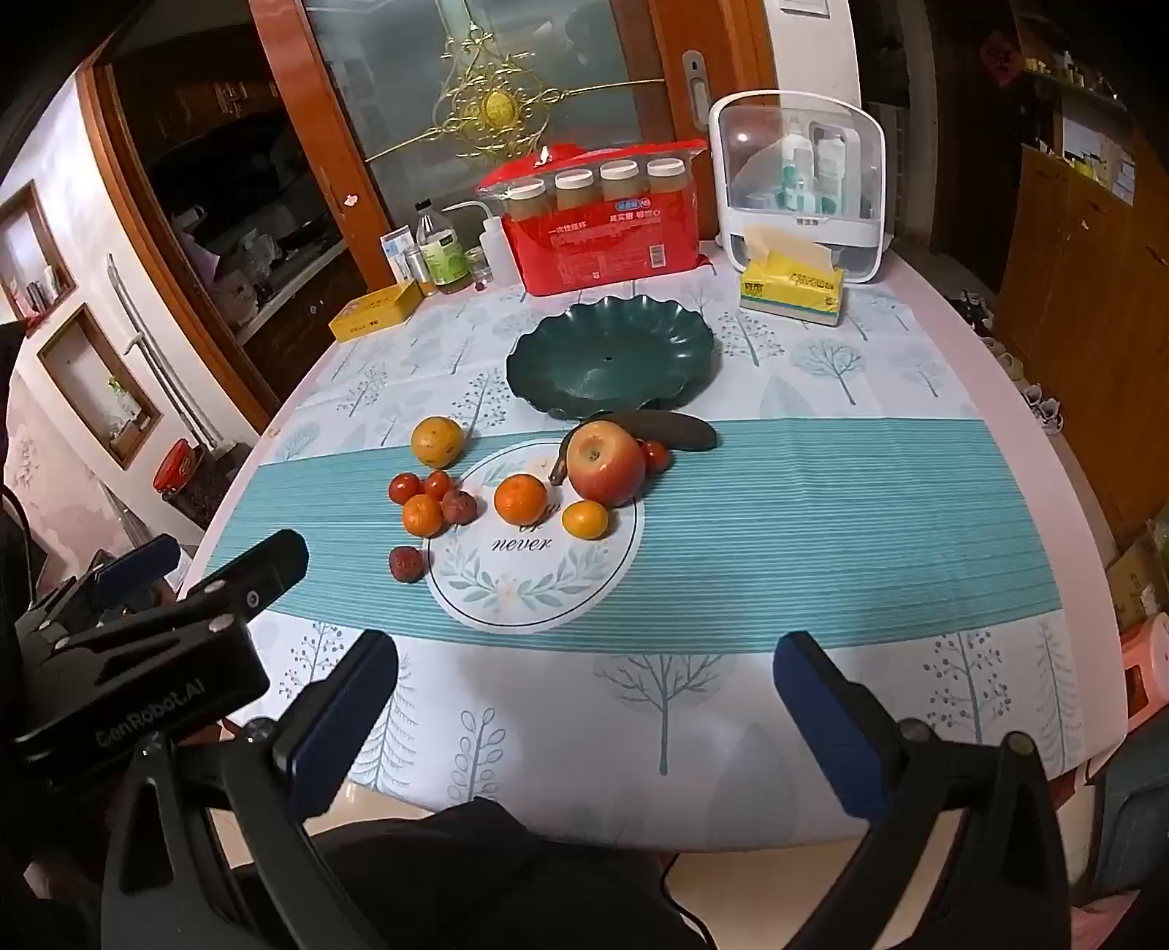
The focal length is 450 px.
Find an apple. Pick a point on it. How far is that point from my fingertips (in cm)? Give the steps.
Where the fingertips would meet: at (590, 626), depth ~ 12.9 cm
Apple: at (606, 463), depth ~ 34.7 cm
Forward = object depth - fingertip depth = 34.7 - 12.9 = 21.8 cm
Right of the fingertips ~ 1.5 cm
Down from the fingertips ~ -6.7 cm
Total distance = sqrt(forward**2 + right**2 + down**2) = sqrt(21.8**2 + 1.5**2 + (-6.7)**2) = 22.9 cm
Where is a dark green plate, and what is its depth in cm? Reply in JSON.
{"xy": [614, 354], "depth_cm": 50.8}
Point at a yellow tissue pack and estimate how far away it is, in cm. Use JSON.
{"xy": [793, 281], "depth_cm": 46.7}
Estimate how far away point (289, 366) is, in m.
1.37
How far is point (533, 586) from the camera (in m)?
0.35
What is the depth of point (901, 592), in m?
0.27
